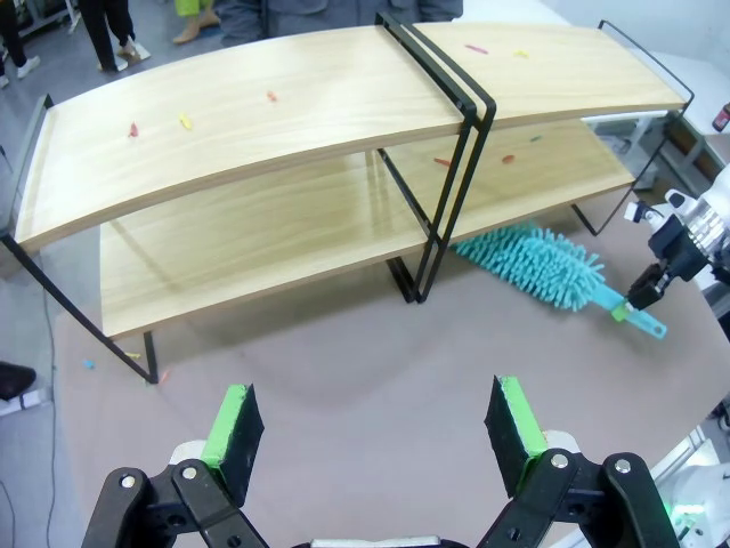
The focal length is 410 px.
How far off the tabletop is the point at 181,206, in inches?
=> around 6.1 inches
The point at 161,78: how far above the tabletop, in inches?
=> around 13.3 inches
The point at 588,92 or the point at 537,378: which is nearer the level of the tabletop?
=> the point at 537,378
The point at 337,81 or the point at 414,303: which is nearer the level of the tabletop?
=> the point at 414,303
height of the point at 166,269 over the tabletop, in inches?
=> around 6.2 inches
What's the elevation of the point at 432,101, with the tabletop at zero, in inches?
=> around 13.4 inches
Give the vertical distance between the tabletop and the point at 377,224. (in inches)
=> around 6.1 inches
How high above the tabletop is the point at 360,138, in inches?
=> around 13.4 inches
